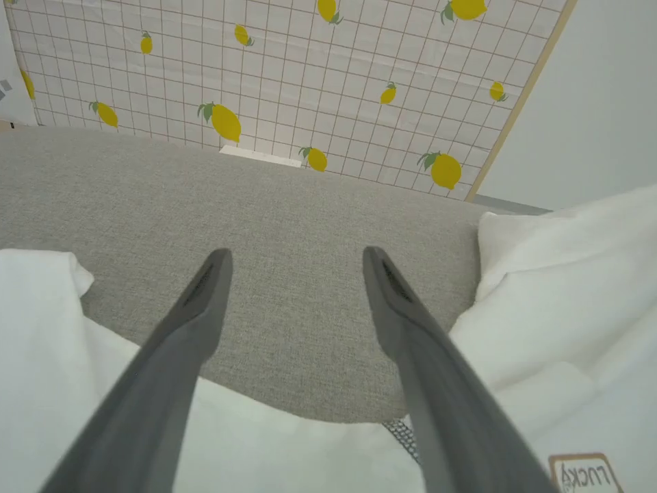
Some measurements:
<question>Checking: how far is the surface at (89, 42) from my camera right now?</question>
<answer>72.2 centimetres</answer>
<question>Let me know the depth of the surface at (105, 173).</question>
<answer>28.9 centimetres</answer>
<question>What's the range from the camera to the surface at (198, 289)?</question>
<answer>8.7 centimetres</answer>
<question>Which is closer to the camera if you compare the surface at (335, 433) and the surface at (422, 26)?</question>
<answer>the surface at (335, 433)</answer>
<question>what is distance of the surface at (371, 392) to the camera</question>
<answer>18.5 centimetres</answer>
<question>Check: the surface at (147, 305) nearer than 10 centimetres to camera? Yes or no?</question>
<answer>no</answer>
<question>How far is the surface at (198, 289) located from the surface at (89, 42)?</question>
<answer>98.7 centimetres</answer>
